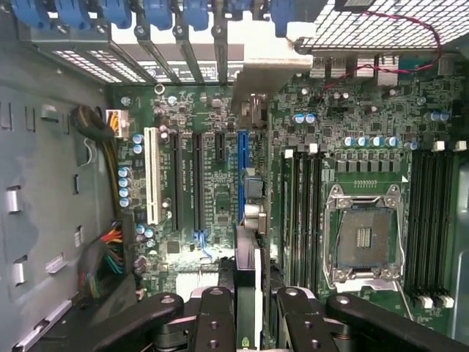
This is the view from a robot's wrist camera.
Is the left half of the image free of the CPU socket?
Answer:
yes
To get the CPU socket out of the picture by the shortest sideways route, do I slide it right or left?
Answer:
right
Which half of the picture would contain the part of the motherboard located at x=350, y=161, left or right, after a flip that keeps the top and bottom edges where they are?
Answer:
left
